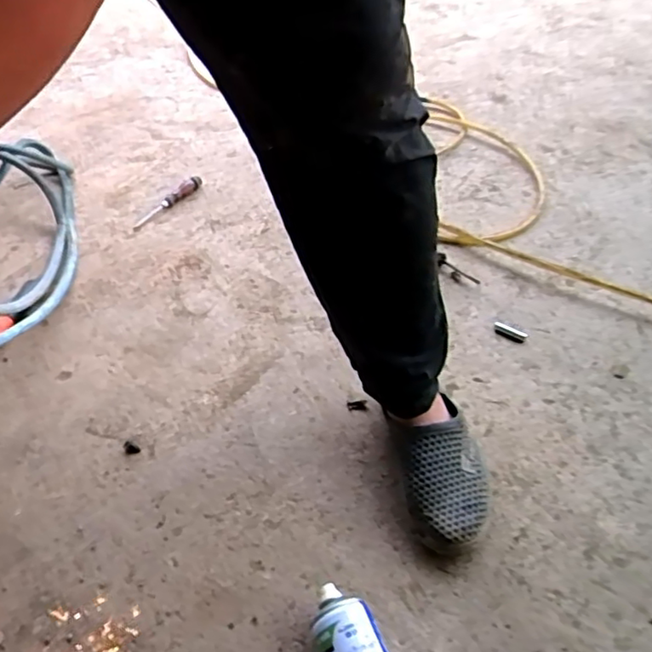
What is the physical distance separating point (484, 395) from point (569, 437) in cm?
12.1

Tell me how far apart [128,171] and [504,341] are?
90.5 cm

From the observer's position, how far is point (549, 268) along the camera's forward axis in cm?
96.8

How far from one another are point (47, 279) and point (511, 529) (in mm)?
846

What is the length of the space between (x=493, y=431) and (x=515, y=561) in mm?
175

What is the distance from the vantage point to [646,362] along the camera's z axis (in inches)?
32.60

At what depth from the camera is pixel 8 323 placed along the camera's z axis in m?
0.981

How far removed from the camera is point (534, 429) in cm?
77.8

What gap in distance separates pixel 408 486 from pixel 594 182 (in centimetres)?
79.9

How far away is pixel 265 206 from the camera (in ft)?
3.999

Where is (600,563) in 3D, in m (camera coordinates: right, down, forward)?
(0.301, 0.261, 0.655)

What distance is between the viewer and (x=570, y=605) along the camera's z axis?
62.9 centimetres

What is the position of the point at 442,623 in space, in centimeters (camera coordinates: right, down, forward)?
(12.3, 31.6, 63.2)

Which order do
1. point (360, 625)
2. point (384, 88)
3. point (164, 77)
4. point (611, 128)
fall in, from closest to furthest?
point (384, 88)
point (360, 625)
point (611, 128)
point (164, 77)

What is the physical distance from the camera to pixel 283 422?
84.0 centimetres

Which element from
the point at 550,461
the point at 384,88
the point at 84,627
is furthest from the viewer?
the point at 550,461

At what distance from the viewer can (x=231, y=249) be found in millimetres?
1110

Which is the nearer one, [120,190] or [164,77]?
[120,190]

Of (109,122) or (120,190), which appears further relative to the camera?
(109,122)

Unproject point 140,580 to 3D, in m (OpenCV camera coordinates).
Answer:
(-0.218, 0.299, 0.700)

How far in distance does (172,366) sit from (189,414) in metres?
0.102

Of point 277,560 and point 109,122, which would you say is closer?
point 277,560

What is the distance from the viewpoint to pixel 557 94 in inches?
54.59
